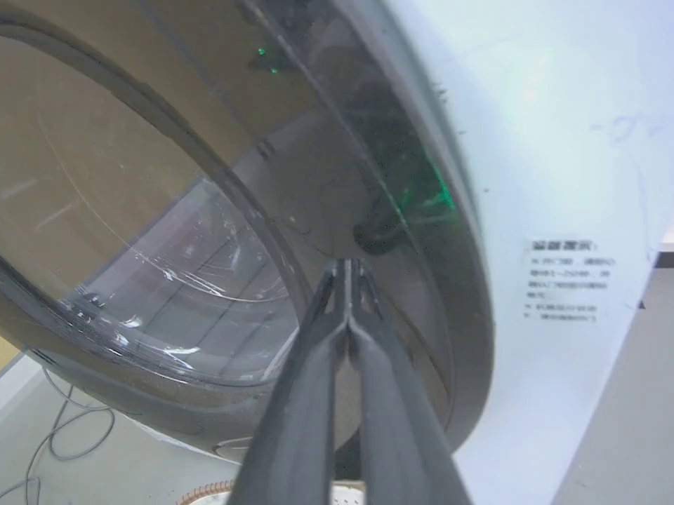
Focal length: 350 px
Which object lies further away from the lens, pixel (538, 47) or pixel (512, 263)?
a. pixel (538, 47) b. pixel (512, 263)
b.
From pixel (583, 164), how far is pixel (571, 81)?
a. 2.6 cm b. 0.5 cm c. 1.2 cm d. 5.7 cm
a.
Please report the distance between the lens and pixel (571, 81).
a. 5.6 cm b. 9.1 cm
b.
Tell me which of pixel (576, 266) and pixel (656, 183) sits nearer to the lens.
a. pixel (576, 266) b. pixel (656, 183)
b.
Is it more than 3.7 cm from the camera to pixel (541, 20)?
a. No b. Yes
b.
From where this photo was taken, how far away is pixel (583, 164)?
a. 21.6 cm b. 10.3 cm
b.
